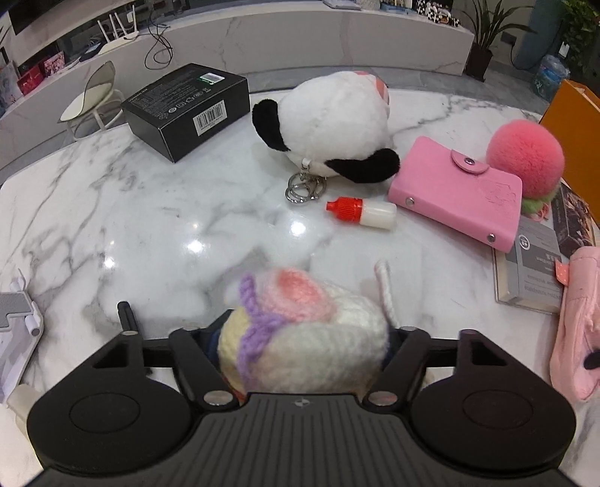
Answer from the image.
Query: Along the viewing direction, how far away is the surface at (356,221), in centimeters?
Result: 19.3 cm
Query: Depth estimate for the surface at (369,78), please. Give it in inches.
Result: 7.6 in
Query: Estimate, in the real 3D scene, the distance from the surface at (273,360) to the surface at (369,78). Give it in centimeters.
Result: 21.9 cm
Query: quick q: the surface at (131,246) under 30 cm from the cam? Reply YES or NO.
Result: YES
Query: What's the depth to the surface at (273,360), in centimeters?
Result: 7.8 cm
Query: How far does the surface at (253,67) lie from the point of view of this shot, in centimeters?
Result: 107.6 cm
